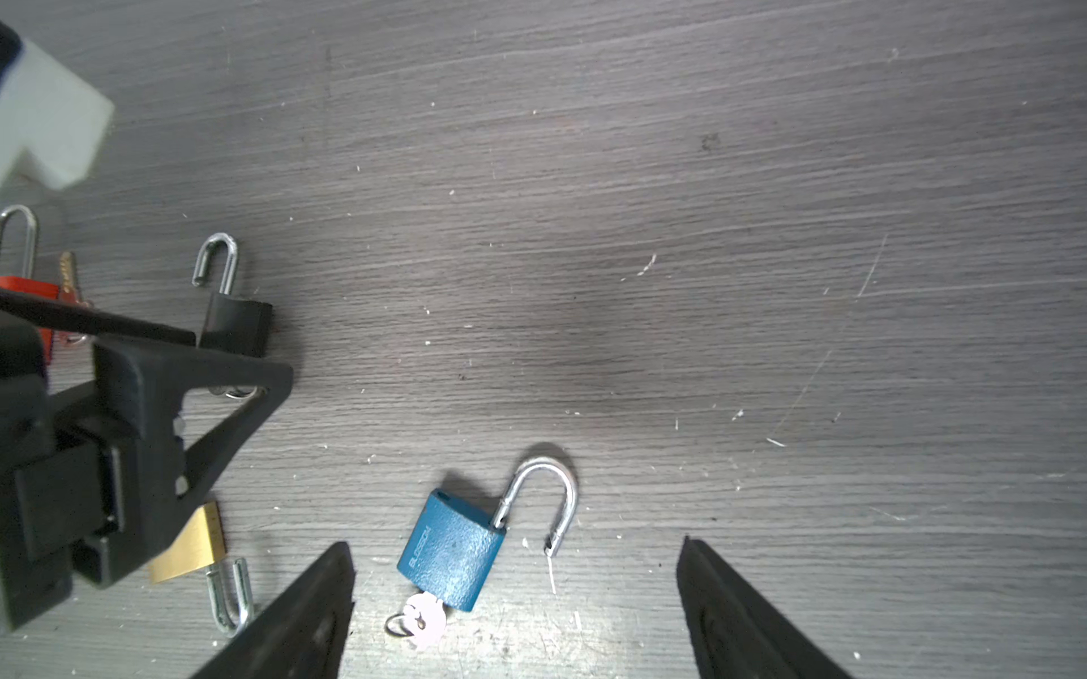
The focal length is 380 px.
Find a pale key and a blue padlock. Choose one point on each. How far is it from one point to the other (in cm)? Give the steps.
Pale key: pixel (423, 620), depth ≈ 16.9 cm
Blue padlock: pixel (450, 549), depth ≈ 16.3 cm
Difference across the image ≈ 3.5 cm
Depth difference = 16.9 - 16.3 = 0.6 cm
Straight-line distance = √(difference across the image² + depth difference²) = √(3.5² + 0.6²) = 3.6 cm
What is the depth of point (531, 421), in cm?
17.7
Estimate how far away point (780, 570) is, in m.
0.158
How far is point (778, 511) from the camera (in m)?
0.160
